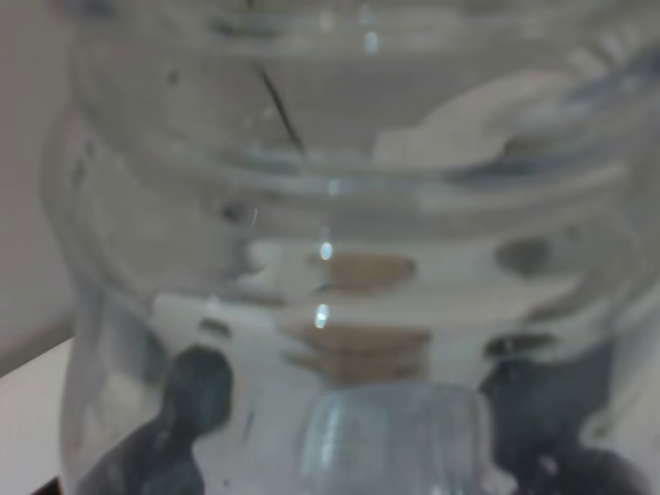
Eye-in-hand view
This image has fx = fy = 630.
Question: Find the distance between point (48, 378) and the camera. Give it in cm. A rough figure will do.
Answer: 37

